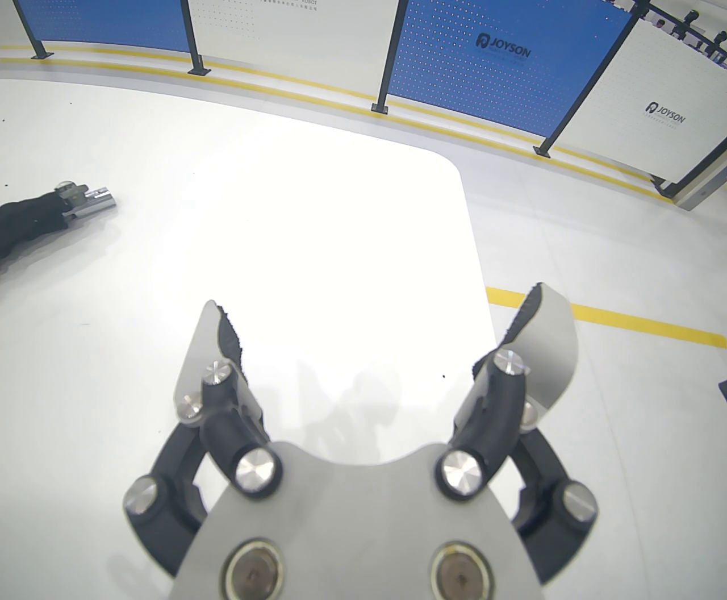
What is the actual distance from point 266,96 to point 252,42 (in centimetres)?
40.7

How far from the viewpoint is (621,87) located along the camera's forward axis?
1825 mm

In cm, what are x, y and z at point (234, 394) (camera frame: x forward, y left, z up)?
(7.8, 3.8, -3.1)

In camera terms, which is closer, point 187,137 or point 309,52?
point 187,137

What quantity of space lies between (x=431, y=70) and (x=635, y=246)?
74.69 inches

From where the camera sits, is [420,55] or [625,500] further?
[420,55]

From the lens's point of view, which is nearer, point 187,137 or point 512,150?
point 187,137

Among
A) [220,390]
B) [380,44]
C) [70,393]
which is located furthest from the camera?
[380,44]

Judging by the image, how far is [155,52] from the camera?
2.048 metres

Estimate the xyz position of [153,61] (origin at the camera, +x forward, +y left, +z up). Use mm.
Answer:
(2019, 1704, 1843)

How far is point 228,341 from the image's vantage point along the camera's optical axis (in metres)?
0.095

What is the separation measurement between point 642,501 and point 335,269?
1403mm

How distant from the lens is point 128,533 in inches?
5.43

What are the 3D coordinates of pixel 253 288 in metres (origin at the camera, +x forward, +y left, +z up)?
(0.238, 0.096, 0.000)

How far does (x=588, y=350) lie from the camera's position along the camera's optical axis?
1.188 meters

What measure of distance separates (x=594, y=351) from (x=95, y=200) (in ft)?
5.426

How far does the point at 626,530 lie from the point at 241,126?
1.533 metres

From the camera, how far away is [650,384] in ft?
3.714

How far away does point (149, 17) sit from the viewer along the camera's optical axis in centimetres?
179.6

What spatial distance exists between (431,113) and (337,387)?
260.1cm

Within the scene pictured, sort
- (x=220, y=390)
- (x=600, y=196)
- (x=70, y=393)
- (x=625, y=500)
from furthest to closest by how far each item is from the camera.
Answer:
(x=600, y=196) > (x=625, y=500) > (x=70, y=393) > (x=220, y=390)

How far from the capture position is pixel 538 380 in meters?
0.081

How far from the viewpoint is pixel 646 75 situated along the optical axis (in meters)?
1.724
